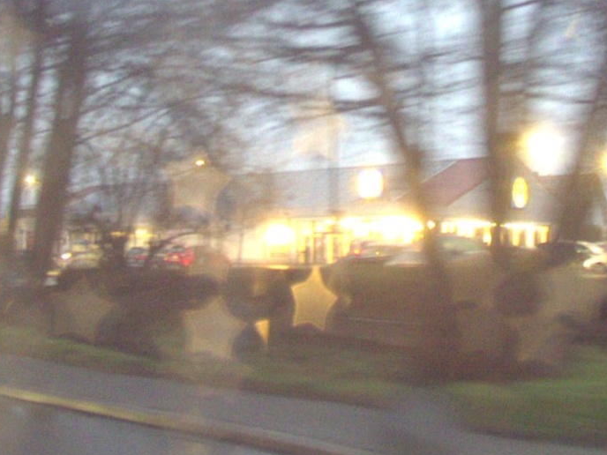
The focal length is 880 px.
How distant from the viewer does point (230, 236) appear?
25.4 m

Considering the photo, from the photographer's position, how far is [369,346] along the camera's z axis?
15.1 metres

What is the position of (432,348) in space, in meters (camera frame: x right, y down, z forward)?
(1.78, 1.63, 12.27)

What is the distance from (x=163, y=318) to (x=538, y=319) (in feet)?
37.2

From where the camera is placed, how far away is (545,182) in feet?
34.2

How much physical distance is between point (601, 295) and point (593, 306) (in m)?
0.30

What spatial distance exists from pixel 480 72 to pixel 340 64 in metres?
1.89

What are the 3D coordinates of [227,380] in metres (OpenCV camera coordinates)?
(-1.29, 2.49, 14.70)

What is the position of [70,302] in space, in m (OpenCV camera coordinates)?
(-6.47, 2.02, 24.16)

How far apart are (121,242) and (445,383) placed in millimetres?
15874

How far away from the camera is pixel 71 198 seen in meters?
17.3

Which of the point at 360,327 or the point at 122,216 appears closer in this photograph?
the point at 360,327

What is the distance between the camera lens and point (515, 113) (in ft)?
40.4

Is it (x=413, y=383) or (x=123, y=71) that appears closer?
(x=123, y=71)

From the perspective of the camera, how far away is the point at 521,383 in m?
10.8

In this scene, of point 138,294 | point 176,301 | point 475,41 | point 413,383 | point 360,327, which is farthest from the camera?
point 138,294

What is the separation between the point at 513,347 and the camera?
11.3 metres

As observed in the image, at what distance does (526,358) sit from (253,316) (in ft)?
25.4

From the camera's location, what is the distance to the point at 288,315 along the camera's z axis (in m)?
17.0

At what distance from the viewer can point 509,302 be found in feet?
37.7

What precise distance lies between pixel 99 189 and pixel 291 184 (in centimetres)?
576

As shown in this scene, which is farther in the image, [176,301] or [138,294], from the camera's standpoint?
[138,294]

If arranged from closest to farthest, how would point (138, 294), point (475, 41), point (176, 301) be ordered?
point (475, 41) → point (176, 301) → point (138, 294)
